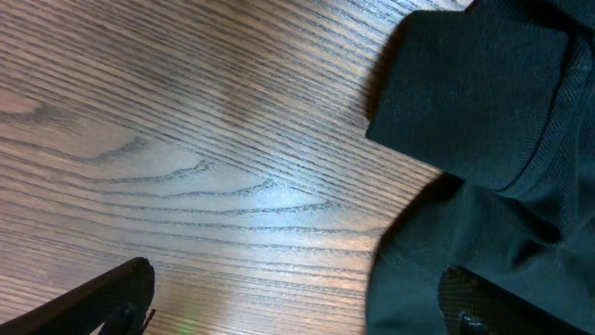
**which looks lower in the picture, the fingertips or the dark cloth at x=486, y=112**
the fingertips

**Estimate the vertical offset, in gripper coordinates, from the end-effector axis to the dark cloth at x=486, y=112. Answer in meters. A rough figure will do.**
0.04 up

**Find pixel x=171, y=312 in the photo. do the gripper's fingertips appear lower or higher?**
higher

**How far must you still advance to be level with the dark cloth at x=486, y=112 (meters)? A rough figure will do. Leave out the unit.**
0.04

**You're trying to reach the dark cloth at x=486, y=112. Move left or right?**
right

